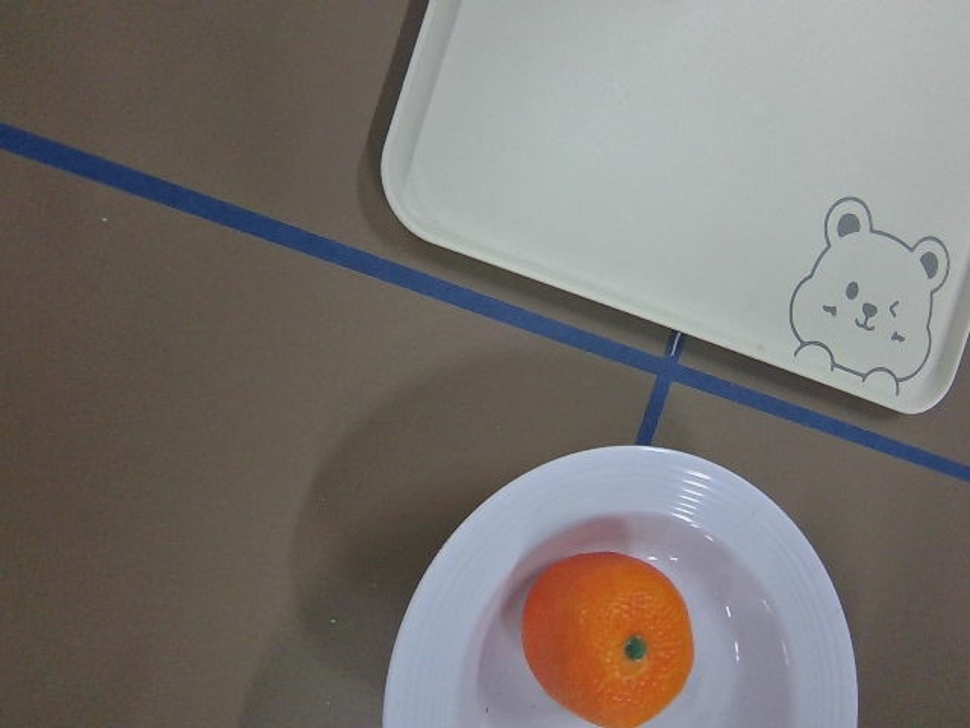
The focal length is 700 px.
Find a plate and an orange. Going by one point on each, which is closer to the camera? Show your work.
Plate: pixel (773, 645), depth ~ 33.0 cm
Orange: pixel (608, 640), depth ~ 28.0 cm
Comparison: 28.0 < 33.0
Closer: orange
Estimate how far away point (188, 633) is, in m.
0.33
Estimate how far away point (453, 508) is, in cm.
36.5
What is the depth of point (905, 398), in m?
0.45
